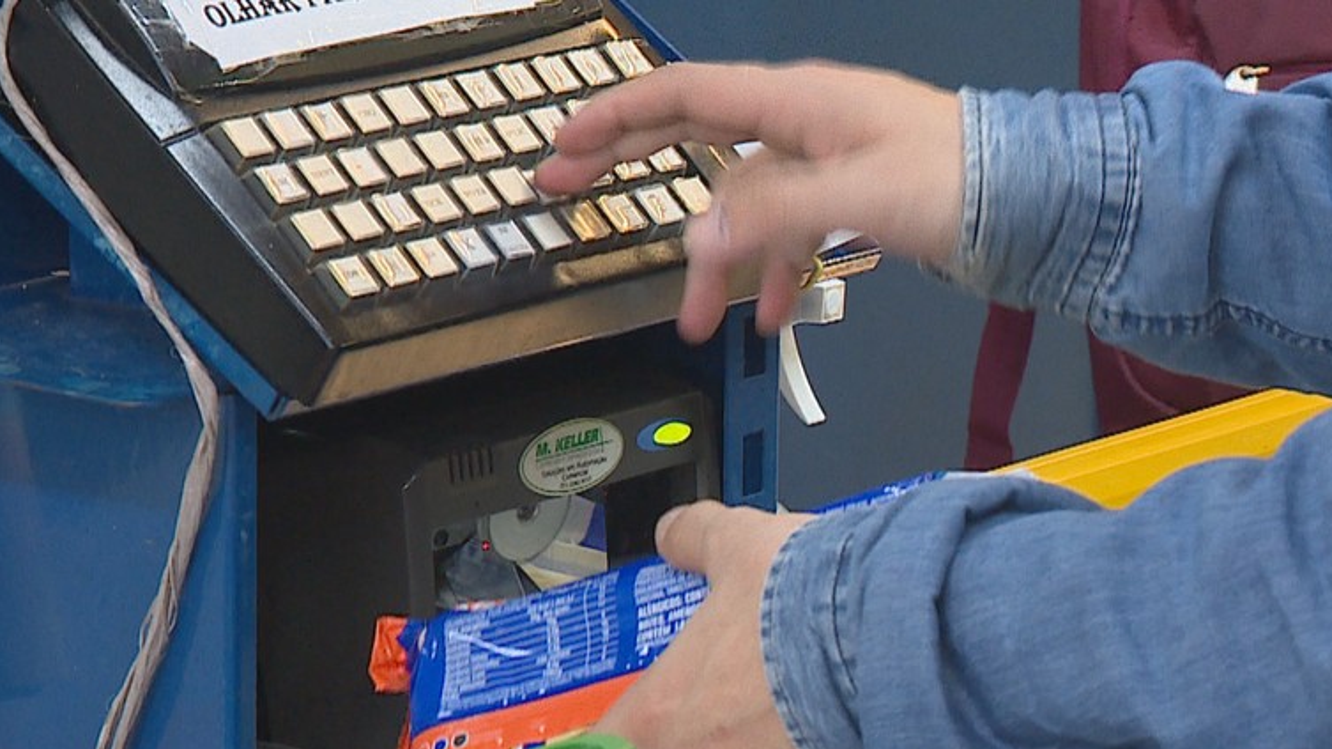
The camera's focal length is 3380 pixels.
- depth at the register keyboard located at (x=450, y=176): 162.4 cm.
